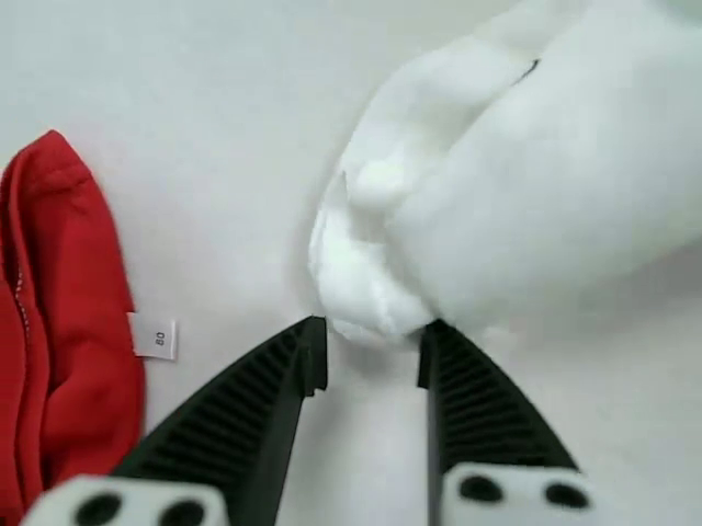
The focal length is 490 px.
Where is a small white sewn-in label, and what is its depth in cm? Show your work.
Position in the image: (151, 333)
Edge pixels: (131, 334), (176, 339)
Span in the image = √((176 − 131)² + (339 − 334)²) = 45 px
Actual span ≈ 1.6 cm
Distance from the camera = focal length × actual span ÷ span in the image = 490 × 1.6 ÷ 45 = 17.4 cm
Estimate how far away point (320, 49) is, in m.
0.147
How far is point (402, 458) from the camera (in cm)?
15.4
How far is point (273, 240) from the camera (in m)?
0.158
